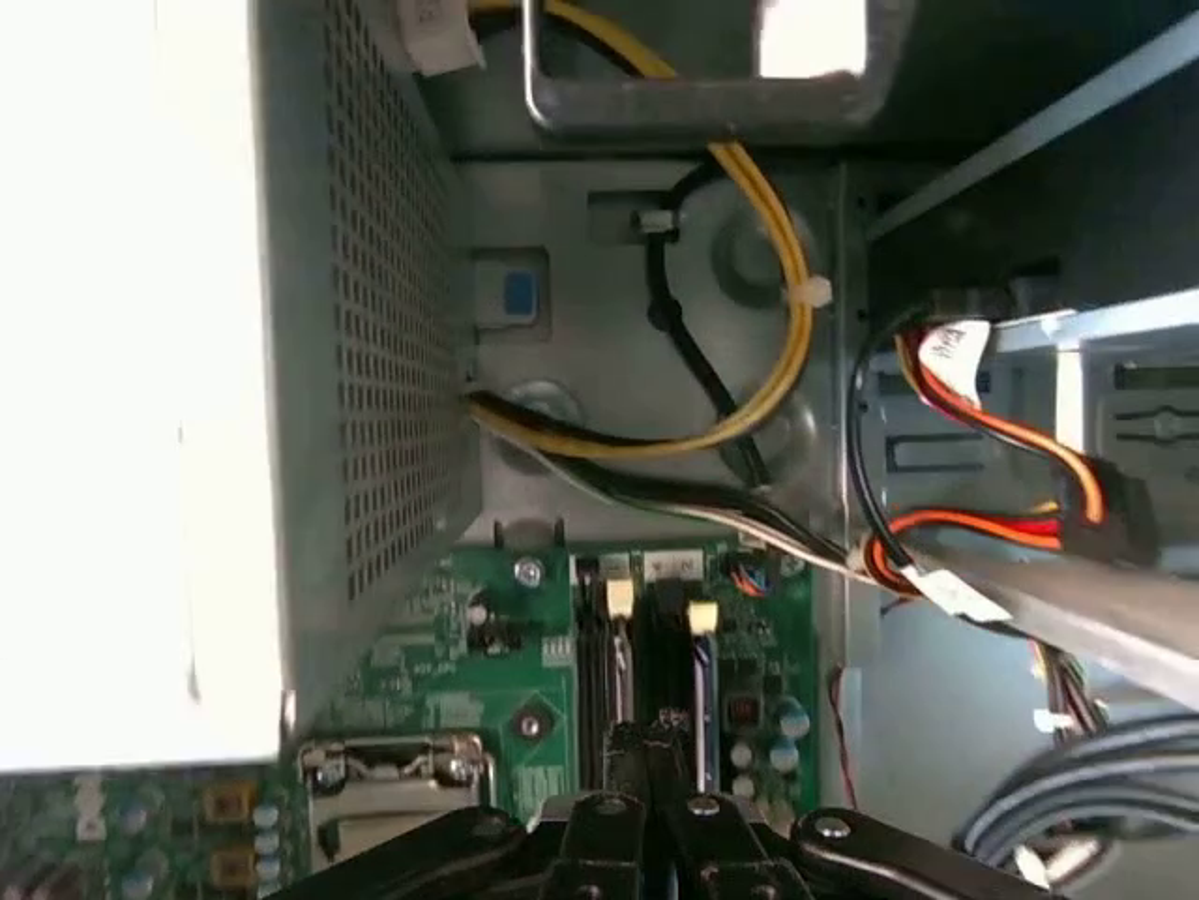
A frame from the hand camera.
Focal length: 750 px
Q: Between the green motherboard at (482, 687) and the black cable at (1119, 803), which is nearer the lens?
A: It's the black cable.
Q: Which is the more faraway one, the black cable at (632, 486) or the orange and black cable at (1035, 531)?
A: The black cable, by depth.
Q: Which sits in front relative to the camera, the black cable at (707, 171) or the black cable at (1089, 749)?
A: The black cable at (1089, 749), I think.
